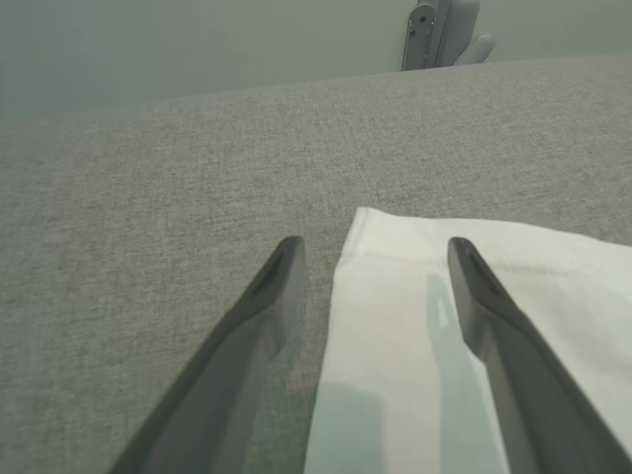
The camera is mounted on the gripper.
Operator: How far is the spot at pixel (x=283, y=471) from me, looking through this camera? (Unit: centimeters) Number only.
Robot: 9.4
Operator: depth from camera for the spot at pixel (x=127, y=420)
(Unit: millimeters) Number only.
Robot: 102
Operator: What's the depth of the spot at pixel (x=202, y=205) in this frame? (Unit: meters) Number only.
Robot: 0.133
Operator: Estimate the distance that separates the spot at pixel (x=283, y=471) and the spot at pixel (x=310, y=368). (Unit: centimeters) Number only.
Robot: 2.6
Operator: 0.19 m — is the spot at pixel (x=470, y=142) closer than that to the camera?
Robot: yes
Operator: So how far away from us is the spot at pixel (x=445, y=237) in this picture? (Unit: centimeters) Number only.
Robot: 12.1
